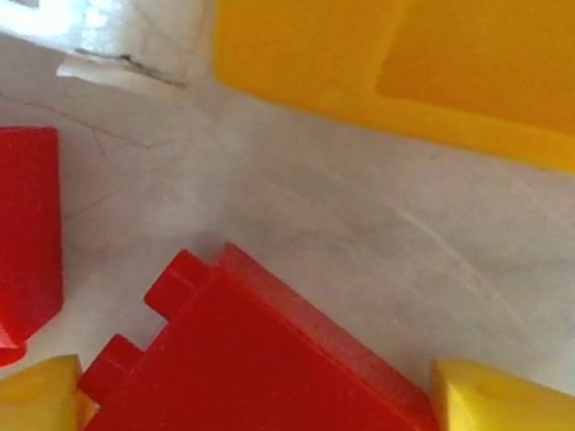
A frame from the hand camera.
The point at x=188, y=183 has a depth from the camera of 3.7 inches.
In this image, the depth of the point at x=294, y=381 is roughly 3.2 inches.
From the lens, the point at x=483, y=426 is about 2.9 inches away.
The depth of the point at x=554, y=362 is 3.8 inches.
